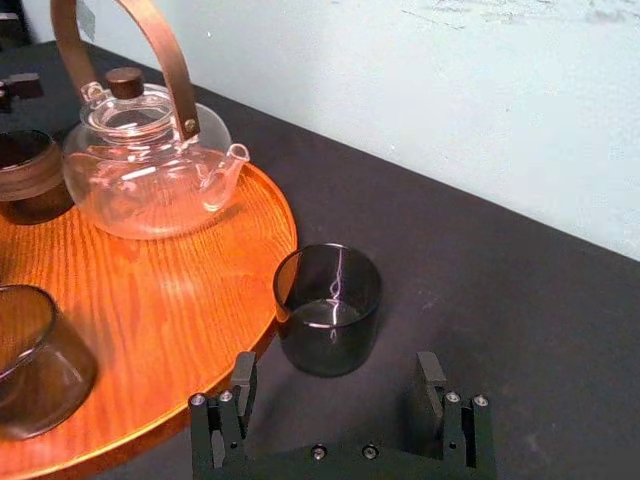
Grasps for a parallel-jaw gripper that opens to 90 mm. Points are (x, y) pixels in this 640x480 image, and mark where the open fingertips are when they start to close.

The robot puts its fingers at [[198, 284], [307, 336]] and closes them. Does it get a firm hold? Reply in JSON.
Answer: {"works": false, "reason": "finger_hits_object"}

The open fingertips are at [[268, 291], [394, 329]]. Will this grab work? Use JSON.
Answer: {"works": true}

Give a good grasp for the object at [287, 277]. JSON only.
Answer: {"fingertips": [[259, 306], [395, 311]]}

